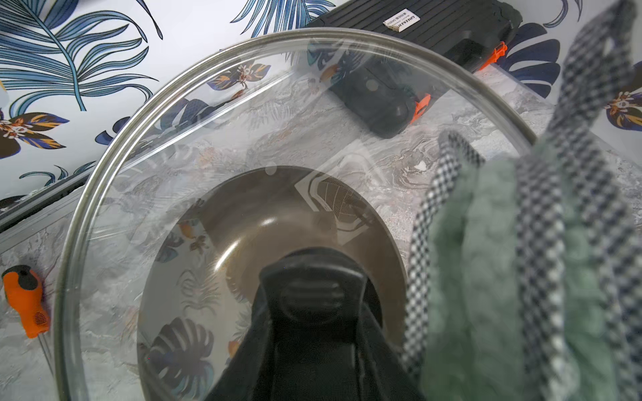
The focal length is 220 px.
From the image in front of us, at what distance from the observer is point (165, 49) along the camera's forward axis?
35.8 centimetres

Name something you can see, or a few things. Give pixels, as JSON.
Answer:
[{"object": "pot lid", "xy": [277, 214]}]

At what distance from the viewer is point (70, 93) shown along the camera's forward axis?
331mm

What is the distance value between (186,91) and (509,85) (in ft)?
1.923

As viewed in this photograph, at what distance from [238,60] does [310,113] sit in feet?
0.991

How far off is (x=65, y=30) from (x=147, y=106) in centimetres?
27.0

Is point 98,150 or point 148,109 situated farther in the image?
point 98,150

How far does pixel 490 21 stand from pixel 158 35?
0.584m

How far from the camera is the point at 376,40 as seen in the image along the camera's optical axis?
0.164 metres

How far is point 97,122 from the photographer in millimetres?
388

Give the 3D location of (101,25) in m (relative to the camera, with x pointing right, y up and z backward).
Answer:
(-0.284, 0.202, -0.294)

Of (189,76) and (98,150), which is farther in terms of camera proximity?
(98,150)

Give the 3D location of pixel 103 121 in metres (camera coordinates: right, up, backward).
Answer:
(-0.374, 0.111, -0.393)

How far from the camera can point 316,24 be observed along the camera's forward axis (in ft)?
1.489

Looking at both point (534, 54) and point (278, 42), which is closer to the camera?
point (278, 42)

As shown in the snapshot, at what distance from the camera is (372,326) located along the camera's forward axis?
0.242 ft

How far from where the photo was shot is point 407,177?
0.397m

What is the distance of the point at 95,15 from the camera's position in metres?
0.284
